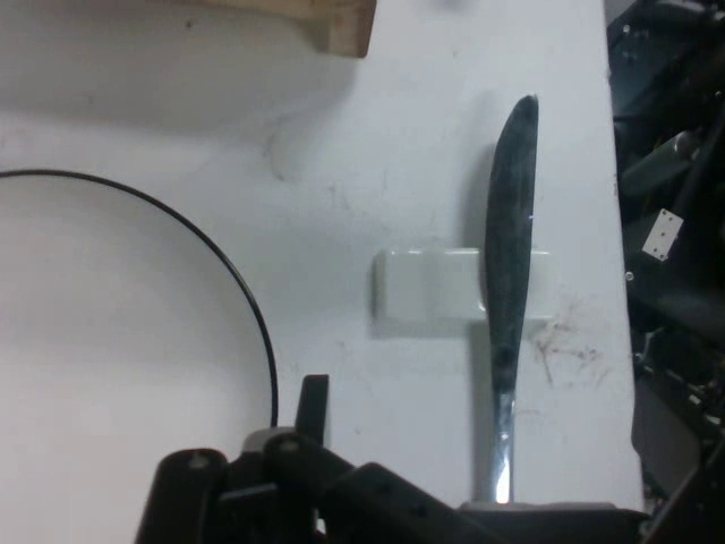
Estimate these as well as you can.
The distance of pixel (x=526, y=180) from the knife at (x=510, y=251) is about 2.8 cm.
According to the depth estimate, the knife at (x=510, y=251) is 26.8 cm from the camera.
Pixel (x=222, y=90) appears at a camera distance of 29.3 cm.
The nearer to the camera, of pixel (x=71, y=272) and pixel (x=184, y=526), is pixel (x=184, y=526).
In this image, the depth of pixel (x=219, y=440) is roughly 27.0 cm.
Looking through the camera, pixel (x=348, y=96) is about 29.6 cm away.
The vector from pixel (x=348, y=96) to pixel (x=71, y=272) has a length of 13.5 cm.
